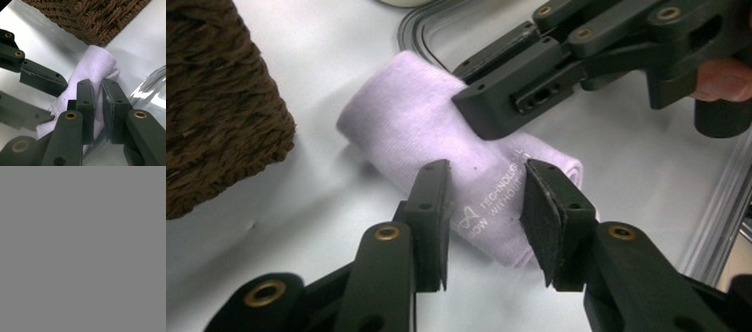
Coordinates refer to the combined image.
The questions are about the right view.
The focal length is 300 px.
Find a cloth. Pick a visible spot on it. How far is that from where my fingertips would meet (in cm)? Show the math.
Where the fingertips would meet: pixel (486, 183), depth ~ 11.2 cm
Cloth: pixel (422, 125), depth ~ 10.6 cm
Ahead = object depth - fingertip depth = 10.6 - 11.2 = -0.6 cm
Right of the fingertips ~ -2.3 cm
Down from the fingertips ~ -2.1 cm
Straight-line distance = sqrt(ahead**2 + right**2 + down**2) = sqrt((-0.6)**2 + (-2.3)**2 + (-2.1)**2) = 3.2 cm
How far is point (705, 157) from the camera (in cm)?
18.5
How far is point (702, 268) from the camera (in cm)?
14.8
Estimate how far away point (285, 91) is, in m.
0.126
